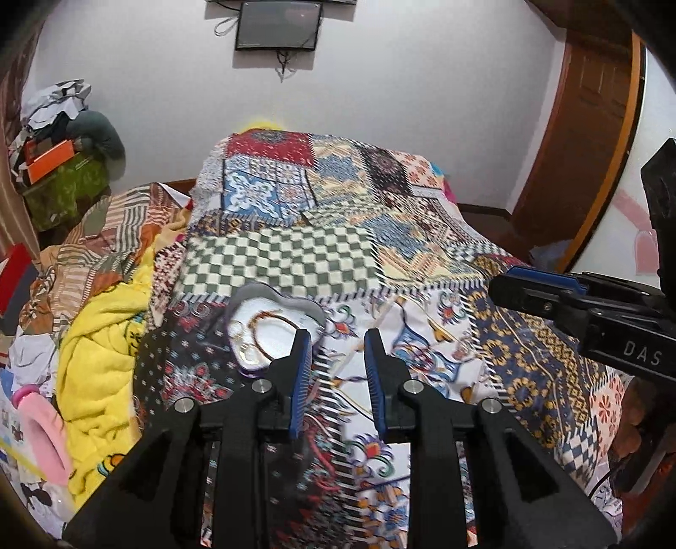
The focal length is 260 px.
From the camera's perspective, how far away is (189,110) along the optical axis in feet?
3.293

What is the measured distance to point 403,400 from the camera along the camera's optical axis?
7.2 cm

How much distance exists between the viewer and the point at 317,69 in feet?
3.415

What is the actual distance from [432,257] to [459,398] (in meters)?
0.211

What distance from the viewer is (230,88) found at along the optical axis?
39.40 inches

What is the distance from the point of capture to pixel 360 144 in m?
0.790

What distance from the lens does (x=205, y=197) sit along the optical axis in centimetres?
49.8

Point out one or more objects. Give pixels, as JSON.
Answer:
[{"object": "braided bracelet", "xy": [274, 323]}]

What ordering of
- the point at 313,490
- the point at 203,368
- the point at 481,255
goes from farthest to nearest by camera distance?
the point at 481,255
the point at 203,368
the point at 313,490

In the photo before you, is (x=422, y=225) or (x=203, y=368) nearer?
(x=203, y=368)

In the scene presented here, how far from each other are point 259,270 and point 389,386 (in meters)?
0.253

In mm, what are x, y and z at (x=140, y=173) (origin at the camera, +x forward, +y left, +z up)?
(1130, 1183, 587)

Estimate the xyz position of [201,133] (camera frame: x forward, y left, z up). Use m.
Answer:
(1.119, 0.749, 0.752)

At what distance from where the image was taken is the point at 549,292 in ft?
0.318

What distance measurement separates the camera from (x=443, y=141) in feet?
4.900

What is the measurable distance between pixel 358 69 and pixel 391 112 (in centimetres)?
33.8

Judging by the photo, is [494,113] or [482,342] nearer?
[482,342]

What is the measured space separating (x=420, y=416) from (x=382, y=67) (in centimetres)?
156.7
